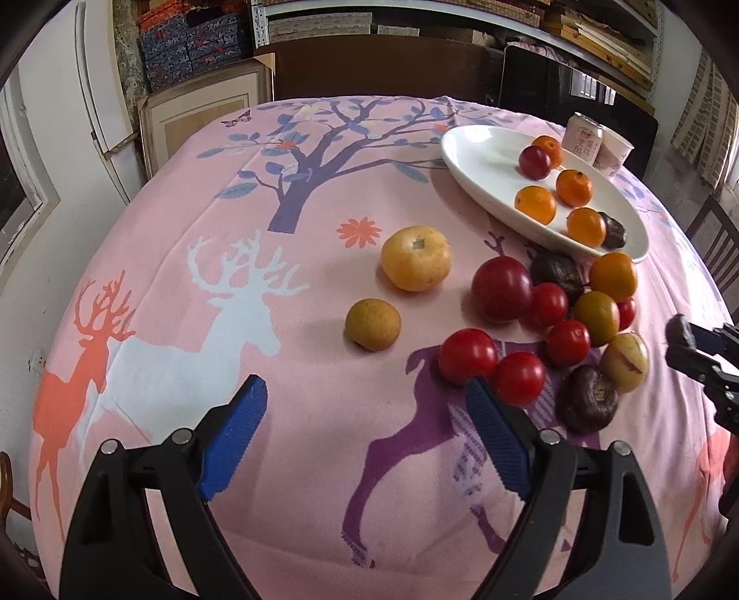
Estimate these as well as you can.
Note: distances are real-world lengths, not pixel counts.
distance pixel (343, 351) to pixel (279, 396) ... 0.043 meters
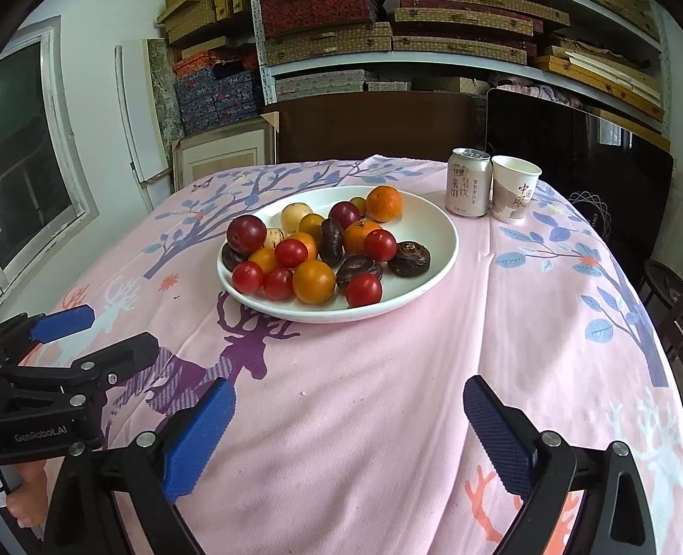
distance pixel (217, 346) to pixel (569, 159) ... 1.198 meters
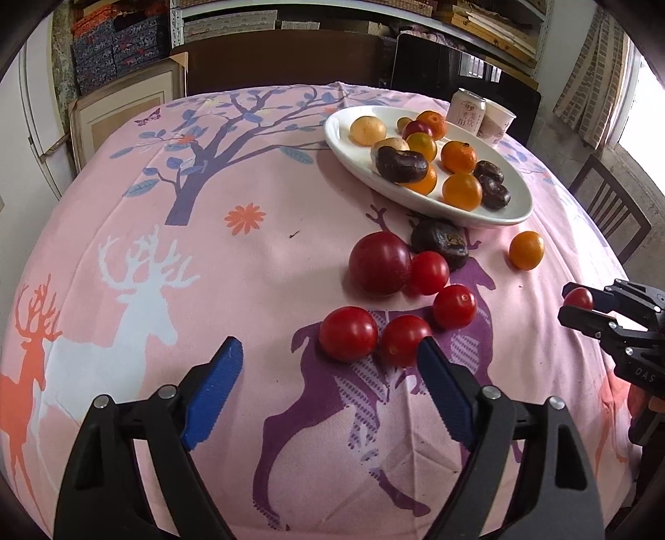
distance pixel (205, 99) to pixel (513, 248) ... 0.535 meters
